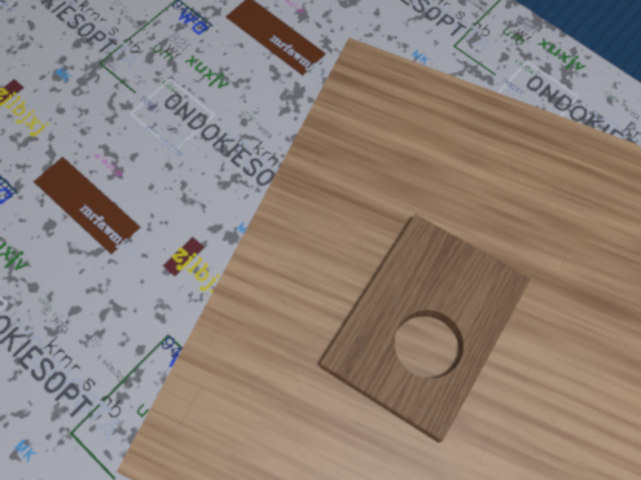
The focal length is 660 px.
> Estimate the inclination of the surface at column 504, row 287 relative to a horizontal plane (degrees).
0°
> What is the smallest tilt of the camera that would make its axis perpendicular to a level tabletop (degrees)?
21°
